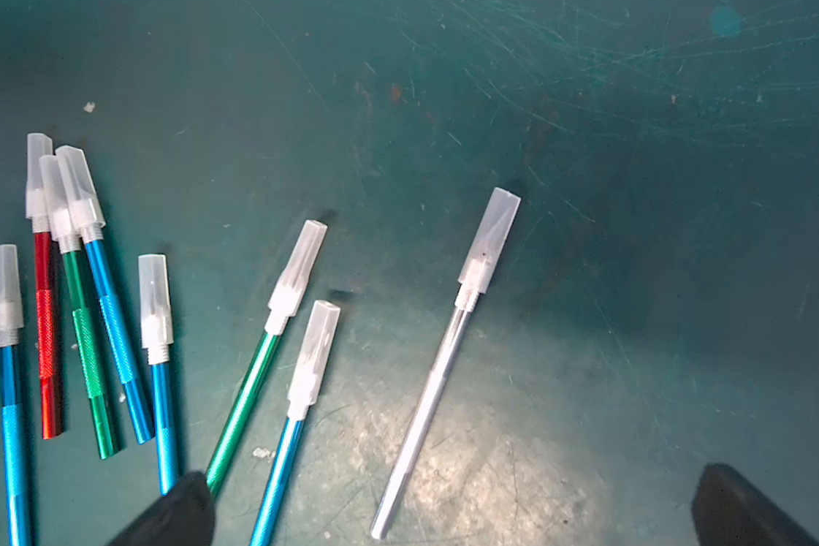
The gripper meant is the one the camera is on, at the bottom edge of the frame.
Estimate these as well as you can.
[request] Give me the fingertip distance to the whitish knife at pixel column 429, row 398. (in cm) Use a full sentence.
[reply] The Euclidean distance from the gripper fingertips to the whitish knife at pixel column 429, row 398 is 11.6 cm.
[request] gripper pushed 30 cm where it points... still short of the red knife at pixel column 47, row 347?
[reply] no
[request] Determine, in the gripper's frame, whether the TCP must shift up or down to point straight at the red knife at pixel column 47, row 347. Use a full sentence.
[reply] For pointing at the red knife at pixel column 47, row 347, the required vertical shift in the gripper's frame is down.
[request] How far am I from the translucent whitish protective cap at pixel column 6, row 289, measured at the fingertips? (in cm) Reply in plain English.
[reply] Straight-line range from the fingertips to the translucent whitish protective cap at pixel column 6, row 289: 27.0 cm.
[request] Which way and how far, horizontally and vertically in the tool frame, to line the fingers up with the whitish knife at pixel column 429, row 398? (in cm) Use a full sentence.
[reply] The sideways and vertical offset from the gripper's axis to the whitish knife at pixel column 429, row 398 is 0.7 cm left and 6.7 cm down.
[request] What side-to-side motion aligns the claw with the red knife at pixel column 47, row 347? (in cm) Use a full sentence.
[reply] The side-to-side move that centers the gripper on the red knife at pixel column 47, row 347 is 19.7 cm left.
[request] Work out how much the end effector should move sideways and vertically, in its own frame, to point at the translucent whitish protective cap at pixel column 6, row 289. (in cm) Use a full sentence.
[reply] In gripper coordinates, pointing the fingers straight at the translucent whitish protective cap at pixel column 6, row 289 calls for a shift of 22.3 cm left and 5.0 cm down.
